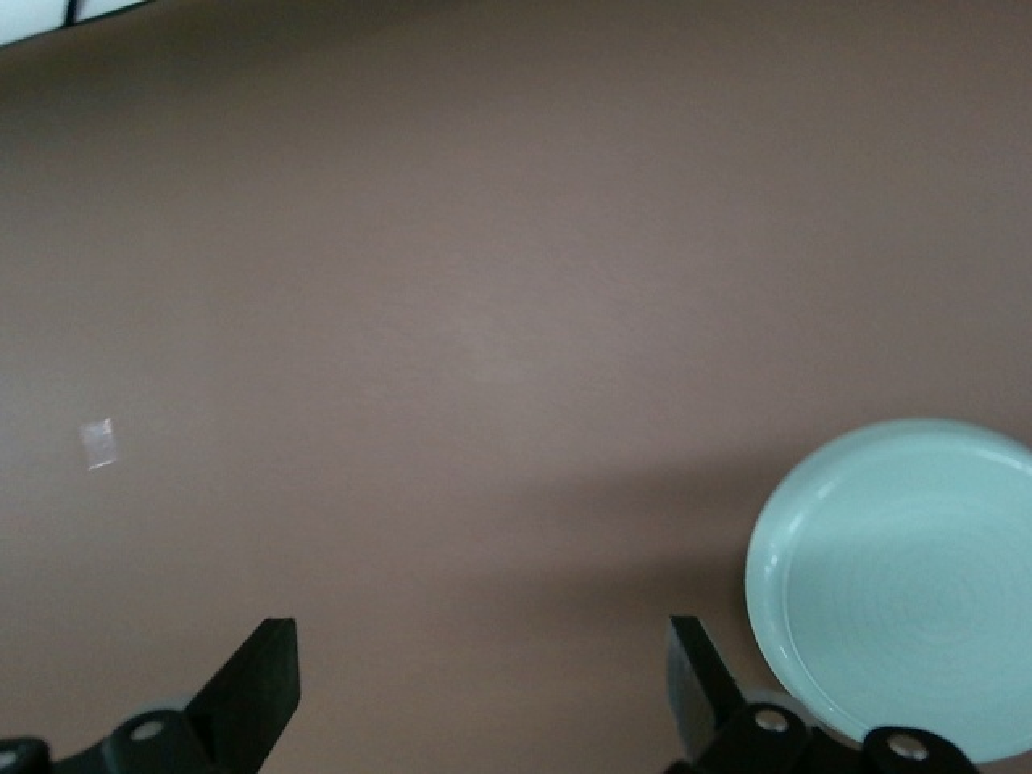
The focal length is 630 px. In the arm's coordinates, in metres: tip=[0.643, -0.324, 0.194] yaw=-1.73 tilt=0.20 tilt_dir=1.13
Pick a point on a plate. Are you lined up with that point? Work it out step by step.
Plate: at (890, 560)
Spot straight below the gripper: (569, 488)
Offset right in the image ≈ 0.166 m
Offset up in the image ≈ -0.030 m
Image right, in the arm's axes = (cos(yaw), sin(yaw)) = (cos(-1.73), sin(-1.73)) = (-0.159, -0.987)
Image up, in the arm's axes = (-sin(yaw), cos(yaw)) = (0.987, -0.159)
Move = offset right × image right + offset up × image up = 0.166 × (-0.159, -0.987) + (-0.030) × (0.987, -0.159) = (-0.056, -0.159) m
New position = tip + move = (0.643, -0.324) + (-0.056, -0.159) = (0.587, -0.483) m
Length of the move = √((-0.056)² + (-0.159)²) = 0.169 m
Lined up (within 0.02 m)? 0.169 ≥ 0.02, so no
